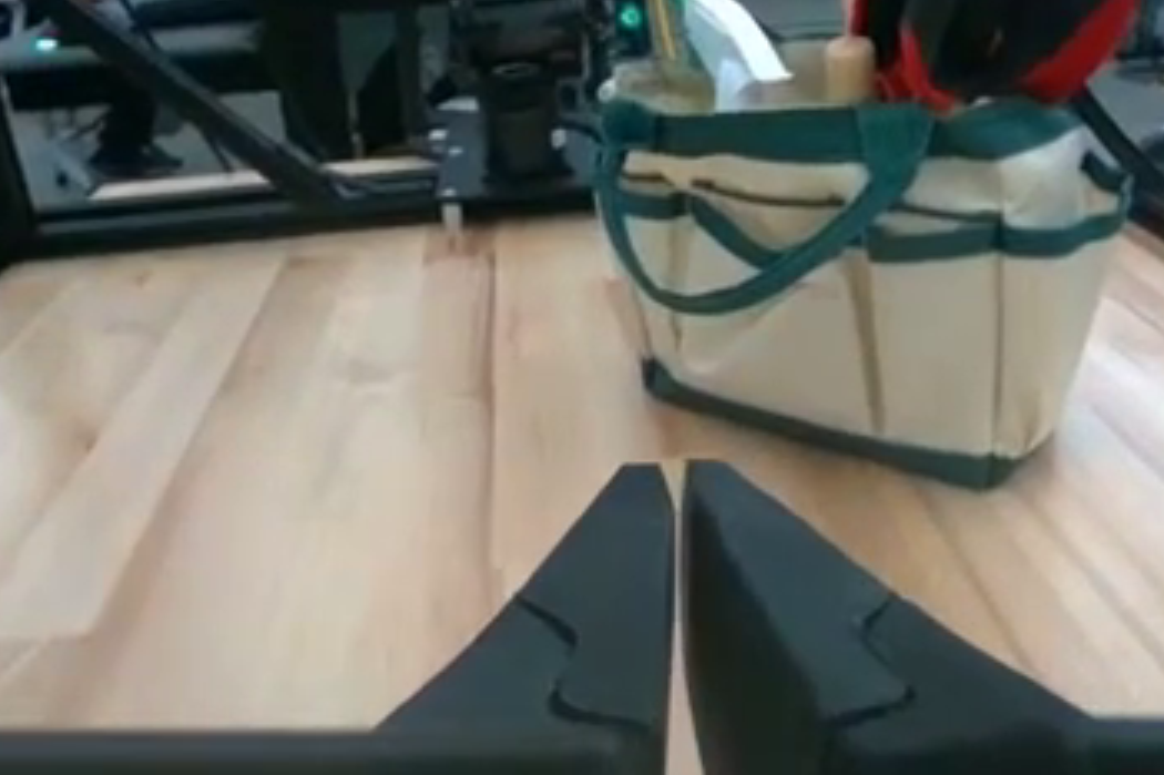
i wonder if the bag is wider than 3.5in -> yes
